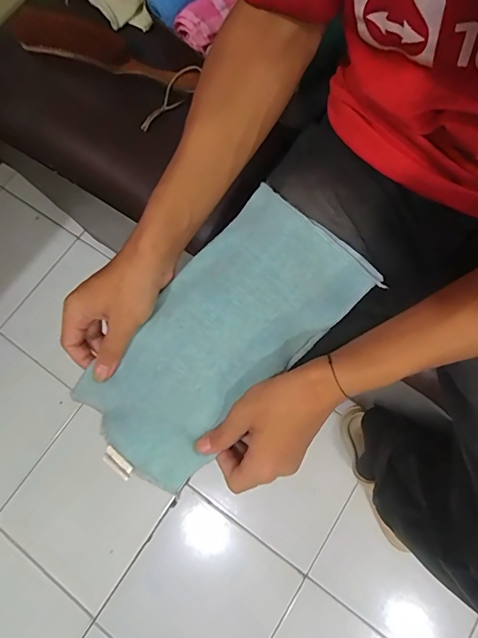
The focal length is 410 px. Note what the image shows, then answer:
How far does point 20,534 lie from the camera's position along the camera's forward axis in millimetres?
948

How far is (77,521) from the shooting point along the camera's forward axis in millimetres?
938

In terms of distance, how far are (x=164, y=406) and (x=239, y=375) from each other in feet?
0.234

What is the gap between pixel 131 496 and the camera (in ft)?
3.065

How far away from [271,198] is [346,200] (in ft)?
0.216

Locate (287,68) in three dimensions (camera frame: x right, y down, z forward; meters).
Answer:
(0.041, -0.206, 0.324)

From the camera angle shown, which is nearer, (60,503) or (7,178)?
(60,503)

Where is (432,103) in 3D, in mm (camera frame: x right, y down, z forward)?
(139, -155, 276)

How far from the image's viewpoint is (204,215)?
36.6cm

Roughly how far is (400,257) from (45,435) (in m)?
0.921

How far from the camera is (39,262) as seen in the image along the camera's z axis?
1.124 meters

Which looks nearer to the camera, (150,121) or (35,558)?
(150,121)

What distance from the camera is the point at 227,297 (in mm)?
357

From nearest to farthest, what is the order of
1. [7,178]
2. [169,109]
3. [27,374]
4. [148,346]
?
1. [148,346]
2. [169,109]
3. [27,374]
4. [7,178]

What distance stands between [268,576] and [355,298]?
0.732 metres

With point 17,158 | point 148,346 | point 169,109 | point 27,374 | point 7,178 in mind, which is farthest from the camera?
point 7,178

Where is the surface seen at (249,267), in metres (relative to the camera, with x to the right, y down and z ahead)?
(0.011, -0.046, 0.353)

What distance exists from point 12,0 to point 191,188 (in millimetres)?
747

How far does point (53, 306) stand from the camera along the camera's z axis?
1.100 m

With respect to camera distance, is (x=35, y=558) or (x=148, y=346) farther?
(x=35, y=558)

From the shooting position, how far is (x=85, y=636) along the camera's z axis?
34.66 inches

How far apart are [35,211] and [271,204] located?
3.409 feet

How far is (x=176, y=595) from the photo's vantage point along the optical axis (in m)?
0.875
